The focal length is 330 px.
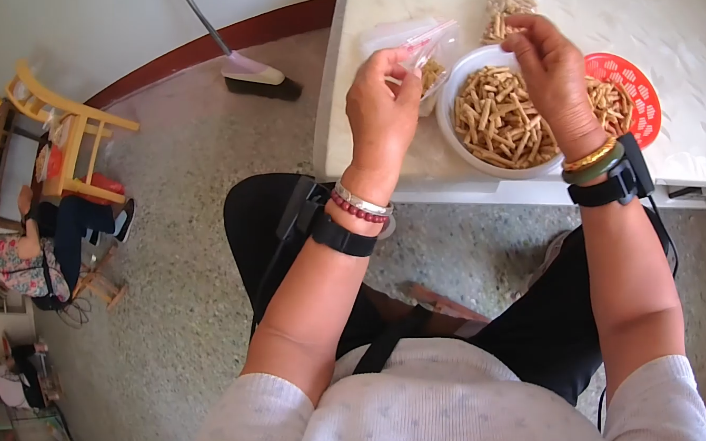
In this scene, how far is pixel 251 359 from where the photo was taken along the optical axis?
27.8 centimetres

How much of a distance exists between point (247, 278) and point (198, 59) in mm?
1307

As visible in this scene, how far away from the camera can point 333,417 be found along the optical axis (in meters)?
0.217

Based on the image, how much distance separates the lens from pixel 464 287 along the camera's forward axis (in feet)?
2.750

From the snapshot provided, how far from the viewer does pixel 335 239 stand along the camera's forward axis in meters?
0.295

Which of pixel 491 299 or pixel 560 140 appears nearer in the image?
pixel 560 140

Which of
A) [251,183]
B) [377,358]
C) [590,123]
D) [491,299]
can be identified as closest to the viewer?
[590,123]

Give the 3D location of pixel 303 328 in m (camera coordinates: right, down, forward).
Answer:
(-0.050, 0.104, 0.300)

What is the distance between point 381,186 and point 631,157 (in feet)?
0.854

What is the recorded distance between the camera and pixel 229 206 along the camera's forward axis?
485 millimetres

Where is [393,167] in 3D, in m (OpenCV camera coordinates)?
(0.037, -0.048, 0.290)

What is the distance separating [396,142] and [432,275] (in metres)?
0.659

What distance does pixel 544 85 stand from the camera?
22.7 centimetres

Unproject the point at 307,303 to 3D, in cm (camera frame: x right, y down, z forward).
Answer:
(-4.5, 7.9, 30.0)

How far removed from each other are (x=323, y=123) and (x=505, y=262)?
61.3cm

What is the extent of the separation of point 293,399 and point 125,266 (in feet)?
5.320

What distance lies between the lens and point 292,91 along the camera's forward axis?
3.446 ft

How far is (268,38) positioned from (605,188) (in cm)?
130.8

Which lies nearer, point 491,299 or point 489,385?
point 489,385

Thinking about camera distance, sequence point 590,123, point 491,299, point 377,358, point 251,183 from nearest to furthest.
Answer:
point 590,123 → point 377,358 → point 251,183 → point 491,299

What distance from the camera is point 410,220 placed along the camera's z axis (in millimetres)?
910

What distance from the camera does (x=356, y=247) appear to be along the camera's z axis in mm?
306

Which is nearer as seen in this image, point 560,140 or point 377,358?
point 560,140
